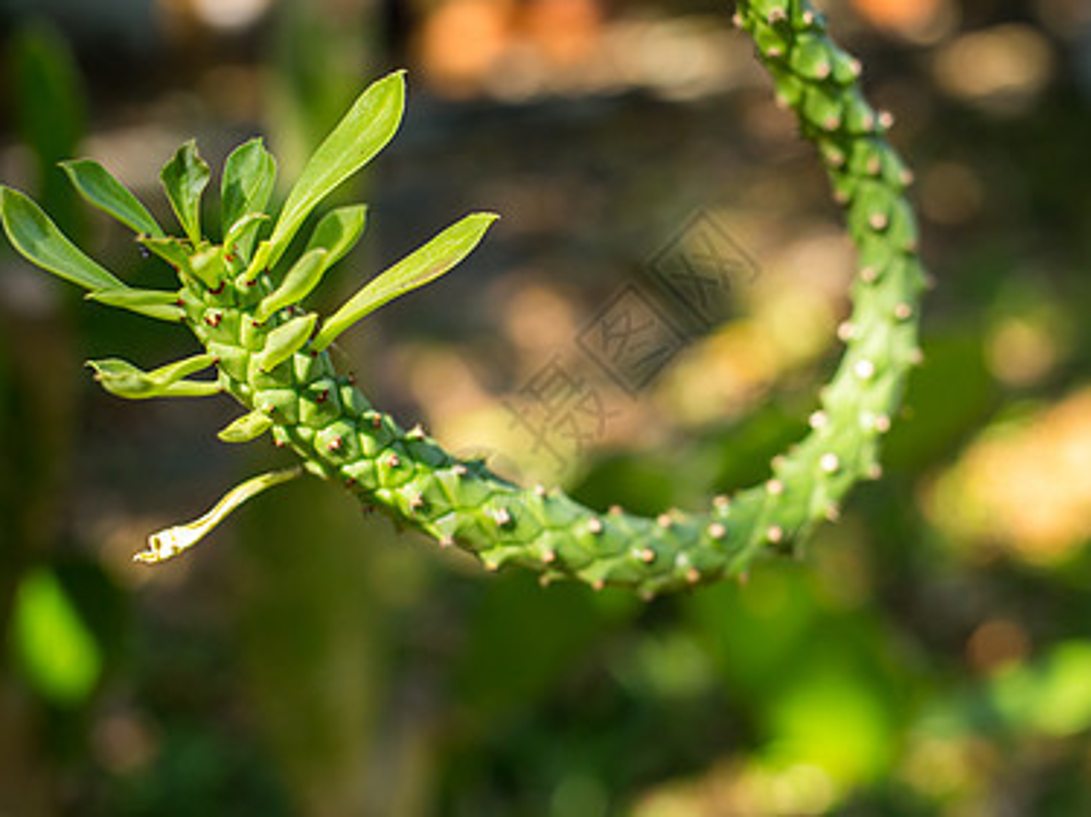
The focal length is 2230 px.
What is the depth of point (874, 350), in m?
0.56
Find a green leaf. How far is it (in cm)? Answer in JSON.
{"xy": [336, 161], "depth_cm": 42.4}
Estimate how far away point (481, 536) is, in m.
0.49
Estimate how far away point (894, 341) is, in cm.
56.4
